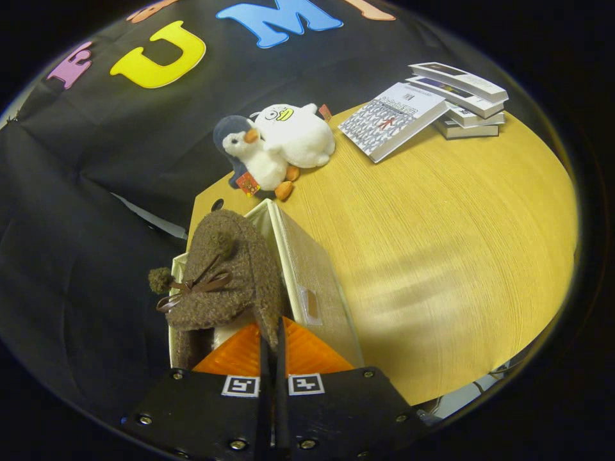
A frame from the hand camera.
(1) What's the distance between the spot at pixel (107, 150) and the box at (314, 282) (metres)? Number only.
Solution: 0.897
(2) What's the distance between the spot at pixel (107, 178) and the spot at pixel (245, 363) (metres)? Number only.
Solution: 0.973
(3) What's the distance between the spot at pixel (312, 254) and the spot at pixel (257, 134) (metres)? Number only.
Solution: 0.305
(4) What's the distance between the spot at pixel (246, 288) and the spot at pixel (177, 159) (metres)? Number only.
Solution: 0.756
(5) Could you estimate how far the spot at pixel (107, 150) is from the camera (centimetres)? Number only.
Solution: 46.6
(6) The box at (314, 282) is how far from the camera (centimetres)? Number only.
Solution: 21.7
